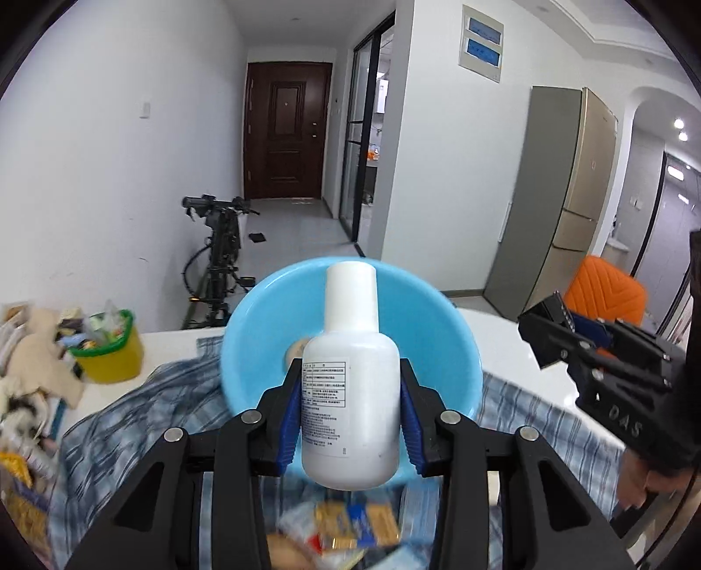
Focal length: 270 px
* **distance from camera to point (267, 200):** 379.2 centimeters
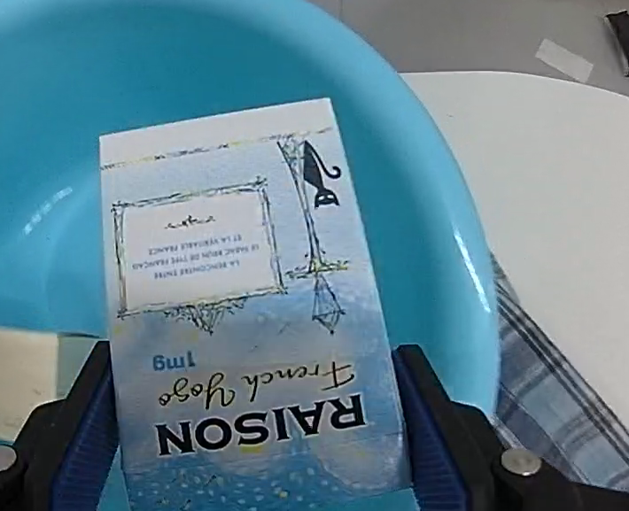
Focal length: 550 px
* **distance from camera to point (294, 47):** 17.9 centimeters
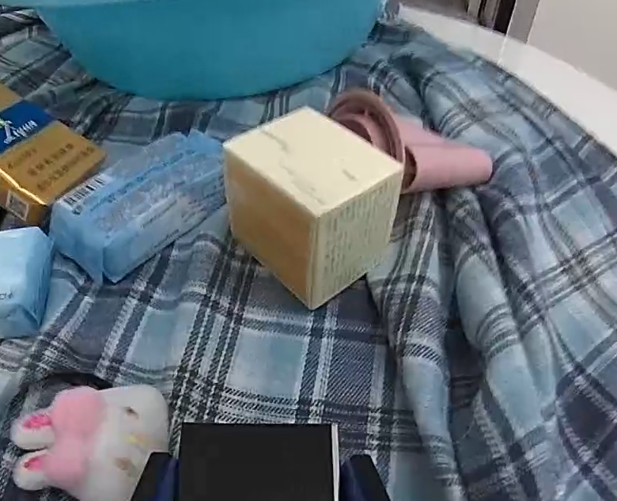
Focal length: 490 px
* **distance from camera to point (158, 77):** 25.7 centimeters
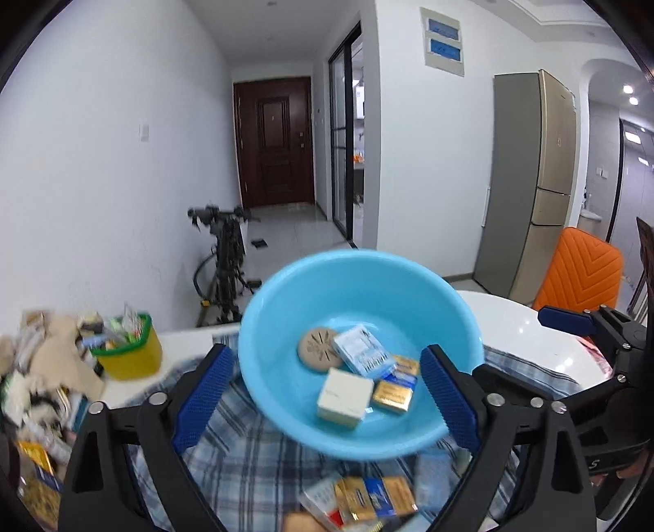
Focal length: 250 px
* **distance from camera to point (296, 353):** 39.5 centimeters
